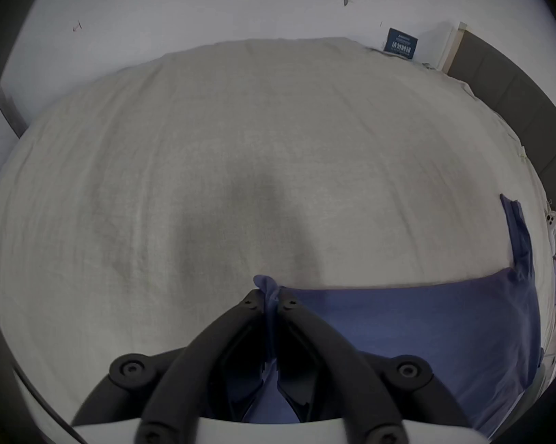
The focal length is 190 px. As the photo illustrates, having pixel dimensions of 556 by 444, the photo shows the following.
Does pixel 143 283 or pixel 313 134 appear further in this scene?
pixel 313 134

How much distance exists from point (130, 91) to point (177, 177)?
0.301m

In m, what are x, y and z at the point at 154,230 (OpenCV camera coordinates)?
(-0.099, 0.008, 0.135)

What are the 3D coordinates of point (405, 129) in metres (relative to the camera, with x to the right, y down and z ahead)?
(0.179, -0.124, 0.210)

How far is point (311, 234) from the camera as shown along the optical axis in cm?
14.2

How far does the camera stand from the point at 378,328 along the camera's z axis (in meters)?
0.114

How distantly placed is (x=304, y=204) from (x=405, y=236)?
0.308 ft

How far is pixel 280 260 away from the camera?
133mm

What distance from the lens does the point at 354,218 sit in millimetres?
150

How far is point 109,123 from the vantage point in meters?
0.197

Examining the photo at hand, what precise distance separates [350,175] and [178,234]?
0.511ft

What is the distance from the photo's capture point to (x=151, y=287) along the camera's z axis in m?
0.117

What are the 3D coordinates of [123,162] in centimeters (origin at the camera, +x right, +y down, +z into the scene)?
(-17.2, -6.4, 16.2)

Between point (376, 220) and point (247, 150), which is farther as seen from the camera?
point (247, 150)

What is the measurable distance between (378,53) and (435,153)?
539 millimetres

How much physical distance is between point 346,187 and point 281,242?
0.076 meters

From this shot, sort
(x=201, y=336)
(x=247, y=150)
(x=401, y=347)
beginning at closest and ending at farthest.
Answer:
(x=201, y=336) → (x=401, y=347) → (x=247, y=150)

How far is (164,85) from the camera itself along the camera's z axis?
0.243 meters

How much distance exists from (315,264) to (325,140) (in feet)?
0.420

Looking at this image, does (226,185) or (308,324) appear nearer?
(308,324)

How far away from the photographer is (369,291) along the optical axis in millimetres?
125

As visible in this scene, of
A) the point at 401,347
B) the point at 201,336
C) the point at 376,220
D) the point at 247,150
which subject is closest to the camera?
the point at 201,336

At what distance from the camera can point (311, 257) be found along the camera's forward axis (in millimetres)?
136
